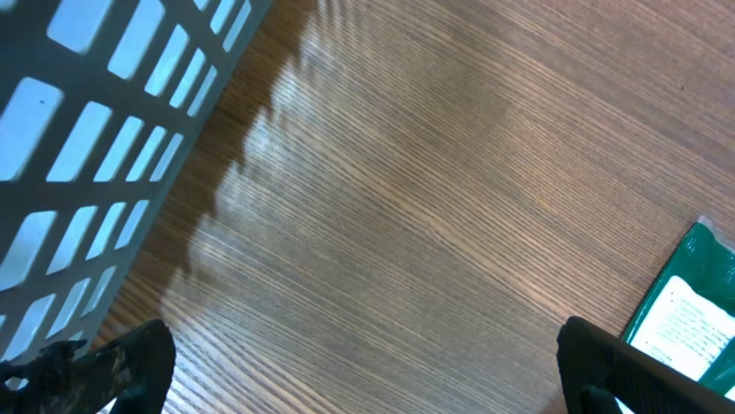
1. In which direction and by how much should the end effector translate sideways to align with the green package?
200 mm to the right
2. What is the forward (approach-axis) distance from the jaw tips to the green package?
108 mm
